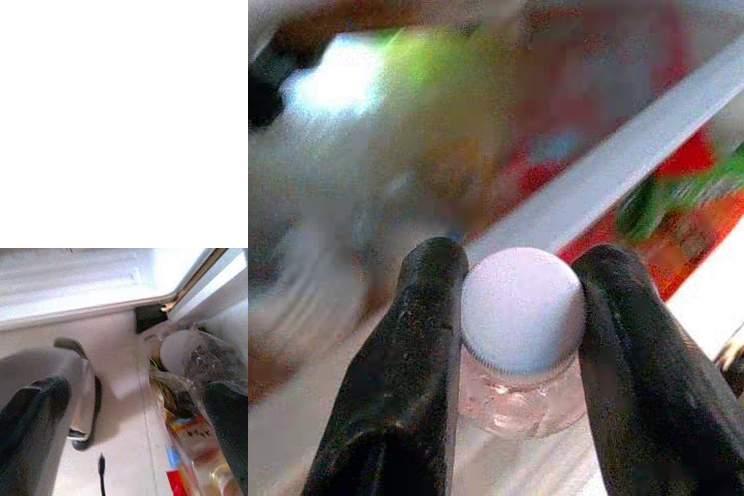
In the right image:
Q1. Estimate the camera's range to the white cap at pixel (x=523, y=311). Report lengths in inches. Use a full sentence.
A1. The range from the camera to the white cap at pixel (x=523, y=311) is 3.4 in.

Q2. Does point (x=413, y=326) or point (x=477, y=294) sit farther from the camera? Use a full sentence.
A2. Of the pair point (x=413, y=326) and point (x=477, y=294), the one farther out is point (x=477, y=294).

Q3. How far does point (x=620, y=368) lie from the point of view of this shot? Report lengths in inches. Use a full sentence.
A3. In this image, the depth of point (x=620, y=368) is roughly 2.6 in.

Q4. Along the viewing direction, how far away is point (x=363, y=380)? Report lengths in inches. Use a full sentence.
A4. From the viewpoint of this photo, point (x=363, y=380) is 2.4 in away.

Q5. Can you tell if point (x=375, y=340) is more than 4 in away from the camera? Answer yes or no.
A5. no

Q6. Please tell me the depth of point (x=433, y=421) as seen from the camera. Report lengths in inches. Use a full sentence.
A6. Point (x=433, y=421) appears at a camera distance of 2.2 in.

